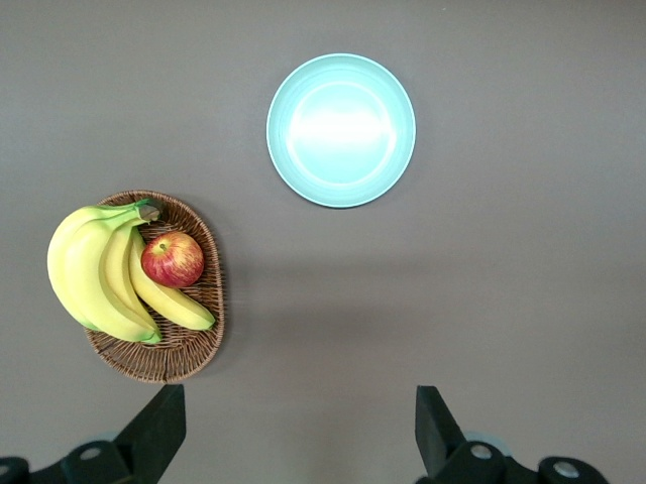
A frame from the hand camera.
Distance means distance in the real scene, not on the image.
spatial distance pixel (x=246, y=422) to pixel (x=26, y=240): 427 millimetres.
direct distance pixel (x=315, y=84)–pixel (x=558, y=48): 331 millimetres.
direct distance pixel (x=126, y=333)–pixel (x=611, y=87): 720 millimetres.
pixel (x=126, y=333) distance to camera: 489 millimetres.
camera-to-pixel (x=558, y=48) distance: 522 millimetres.
